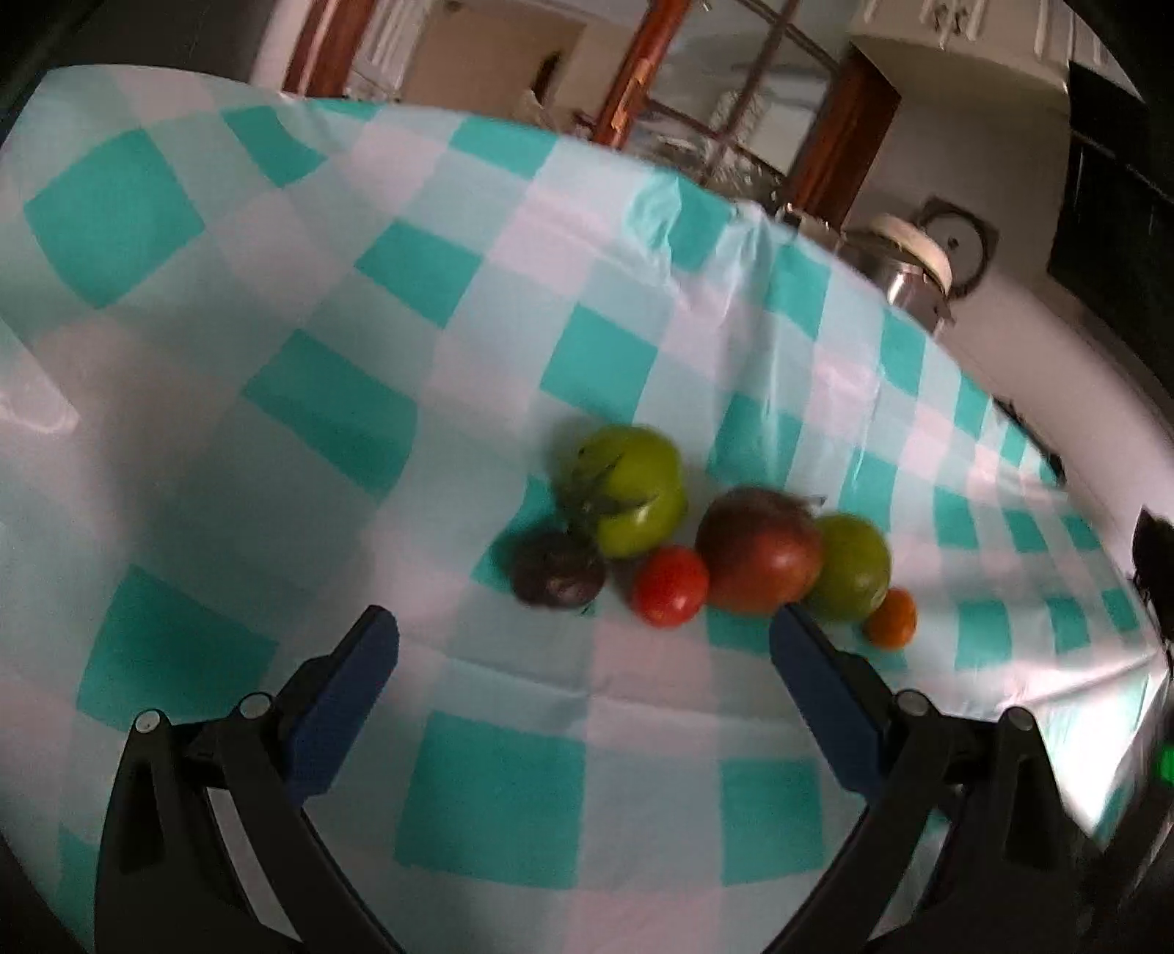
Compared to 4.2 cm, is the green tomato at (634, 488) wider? yes
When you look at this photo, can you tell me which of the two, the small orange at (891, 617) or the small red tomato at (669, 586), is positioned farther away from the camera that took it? the small orange
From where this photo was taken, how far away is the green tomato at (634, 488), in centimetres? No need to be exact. 18 cm
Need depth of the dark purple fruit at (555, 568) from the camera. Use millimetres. 167 mm
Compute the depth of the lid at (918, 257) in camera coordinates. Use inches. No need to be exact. 26 in
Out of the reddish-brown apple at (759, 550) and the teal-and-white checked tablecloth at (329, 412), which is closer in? the teal-and-white checked tablecloth
